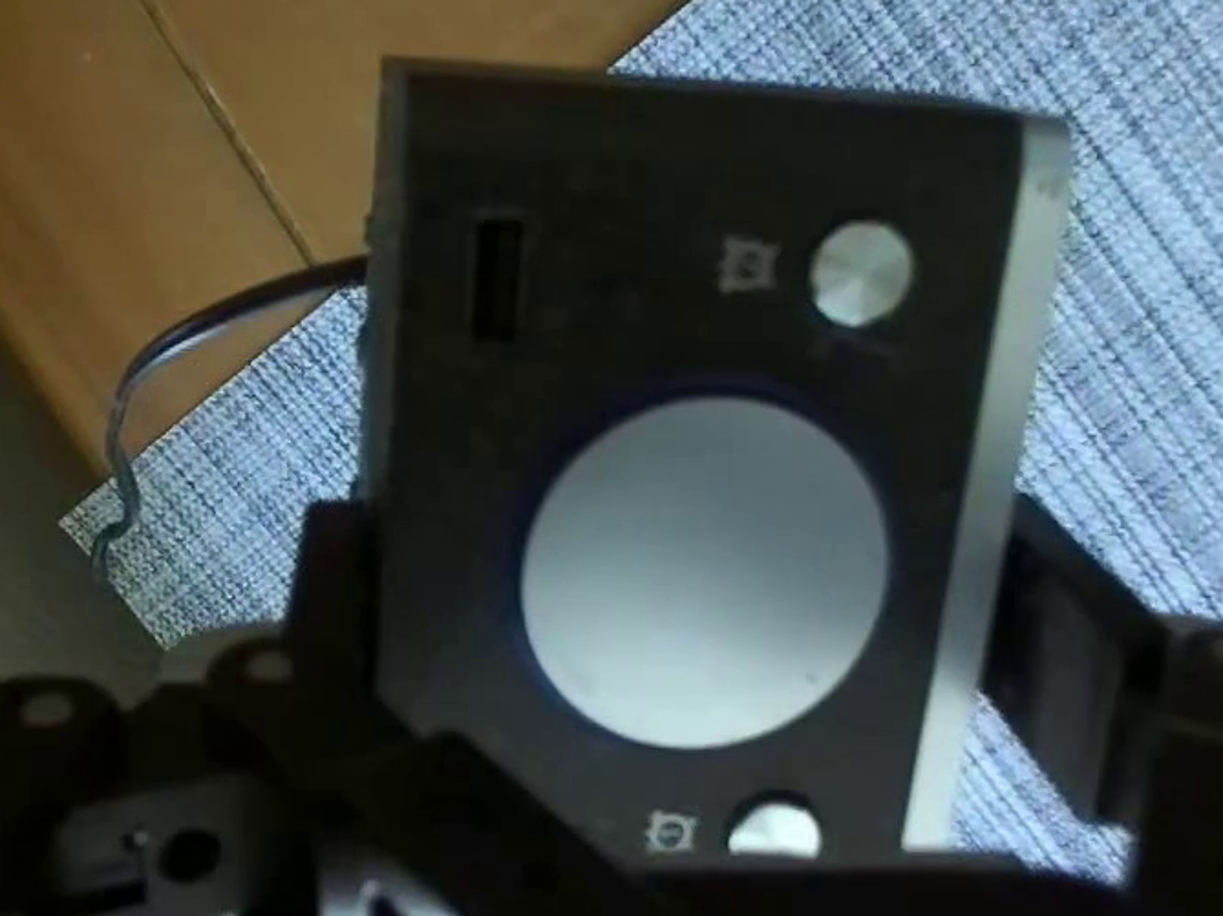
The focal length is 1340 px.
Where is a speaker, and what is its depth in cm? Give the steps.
Pixel: (715, 276)
Edges: (362, 446), (1011, 498)
Apparent size = sqrt((1011 - 362)^2 + (498 - 446)^2) = 651 px
Physical size ≈ 6.8 cm
Depth = focal length * physical size / apparent size = 1340 * 6.8 / 651 = 14.0 cm
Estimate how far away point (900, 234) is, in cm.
13.3
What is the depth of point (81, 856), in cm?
11.0
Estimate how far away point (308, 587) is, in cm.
13.6
